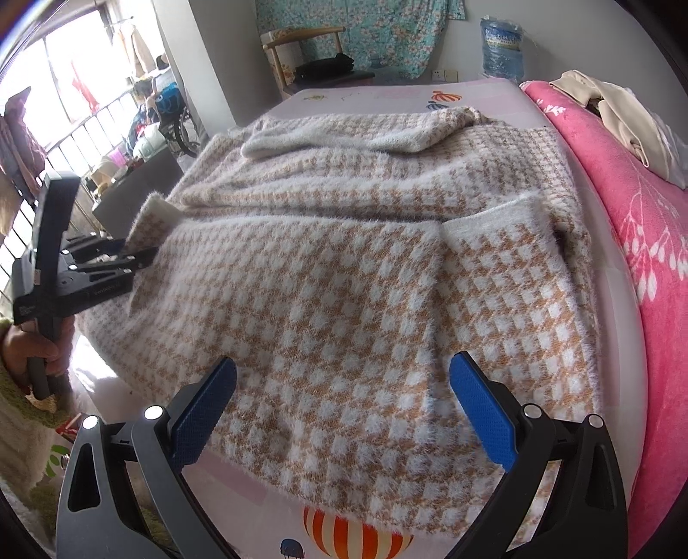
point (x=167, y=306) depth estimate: 0.169m
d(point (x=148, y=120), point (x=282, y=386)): 2.078m
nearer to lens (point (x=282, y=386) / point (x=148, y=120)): point (x=282, y=386)
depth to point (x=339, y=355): 0.125m
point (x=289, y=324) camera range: 0.134m
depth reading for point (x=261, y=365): 0.128m
